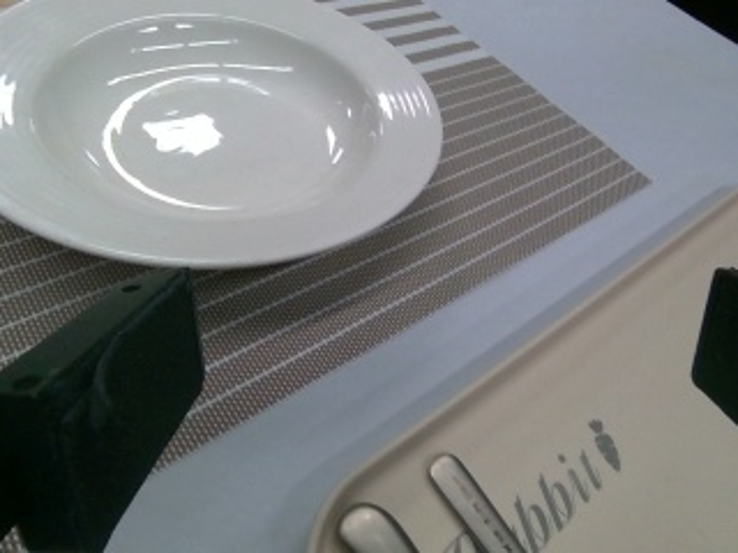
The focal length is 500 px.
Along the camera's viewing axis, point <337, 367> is 0.199m out.
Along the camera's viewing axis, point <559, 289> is 0.244m out.
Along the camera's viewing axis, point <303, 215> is 0.205m out.
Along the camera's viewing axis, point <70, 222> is 0.178m out.
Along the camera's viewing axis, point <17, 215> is 0.174m out.
